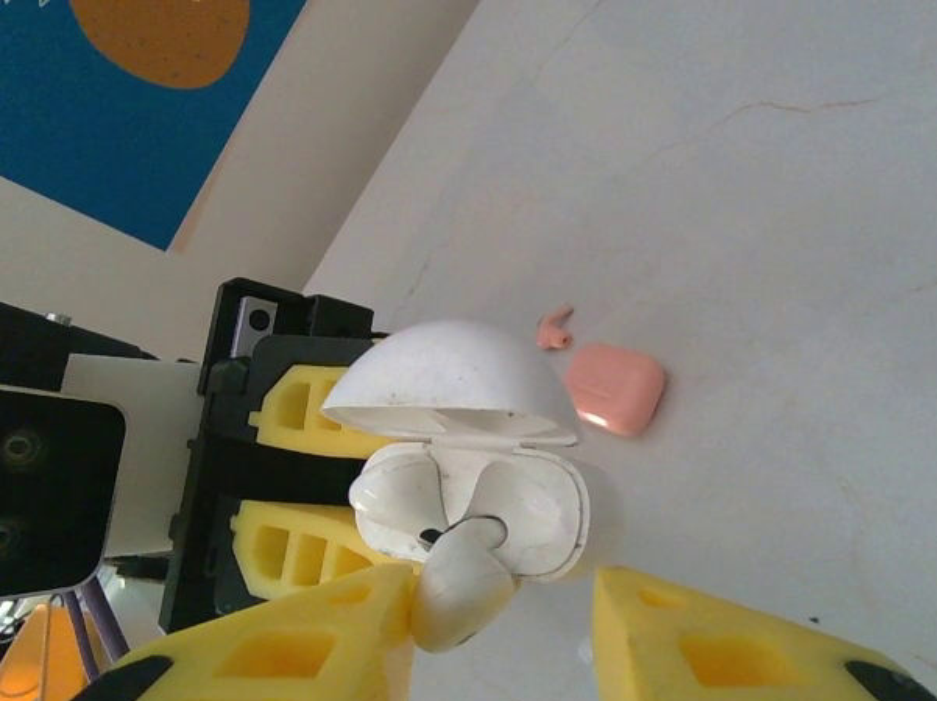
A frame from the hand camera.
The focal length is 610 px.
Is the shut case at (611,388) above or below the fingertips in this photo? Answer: In the photo, the shut case at (611,388) is above the fingertips.
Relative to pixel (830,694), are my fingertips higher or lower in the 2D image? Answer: In the 2D image, the fingertips appear higher than pixel (830,694).
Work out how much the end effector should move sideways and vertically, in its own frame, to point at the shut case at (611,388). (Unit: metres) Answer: Move the gripper 0.058m to the right and 0.081m down.
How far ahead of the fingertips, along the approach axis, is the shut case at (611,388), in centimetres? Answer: Around 21.9cm forward.
